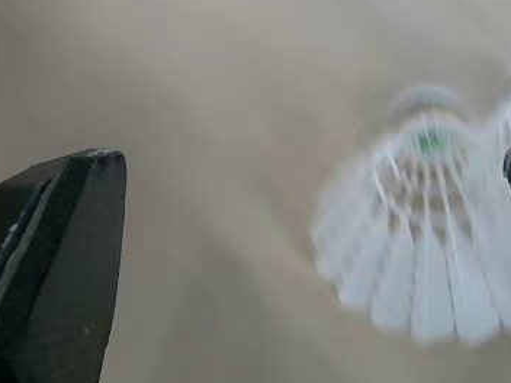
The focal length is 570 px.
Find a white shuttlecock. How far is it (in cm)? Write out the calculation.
Position in the image: (420, 240)
Opposite edges: (386, 136), (447, 338)
Size in pixels = sqrt((447 - 386)^2 + (338 - 136)^2) = 211 px
Actual size: about 7.1 cm
Distance = focal length * actual size / size in pixels = 570 * 7.1 / 211 = 19.2 cm
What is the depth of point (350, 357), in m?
0.144
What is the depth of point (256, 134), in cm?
18.4
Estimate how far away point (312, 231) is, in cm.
16.7
